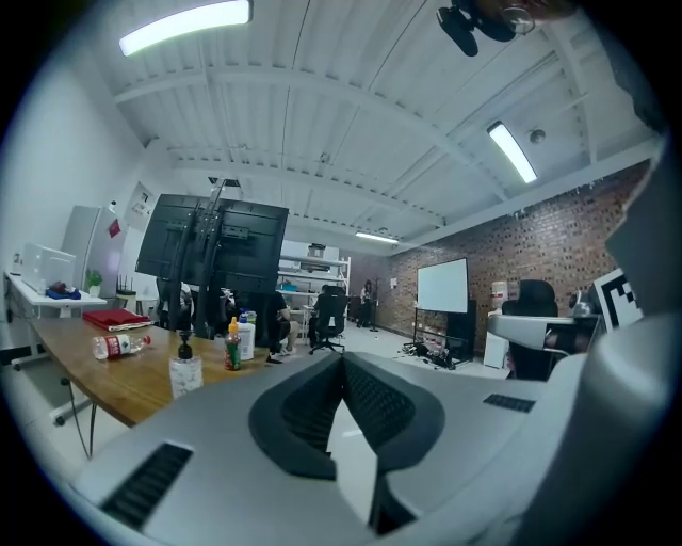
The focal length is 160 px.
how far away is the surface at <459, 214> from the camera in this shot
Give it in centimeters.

about 326.5 cm

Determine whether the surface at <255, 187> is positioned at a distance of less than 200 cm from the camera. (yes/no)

no

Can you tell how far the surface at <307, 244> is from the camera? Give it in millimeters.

about 4680 mm

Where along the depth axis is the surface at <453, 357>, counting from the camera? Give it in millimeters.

about 2546 mm

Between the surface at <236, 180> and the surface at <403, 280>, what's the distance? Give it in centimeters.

about 488.2 cm

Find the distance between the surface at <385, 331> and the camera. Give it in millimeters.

about 5155 mm

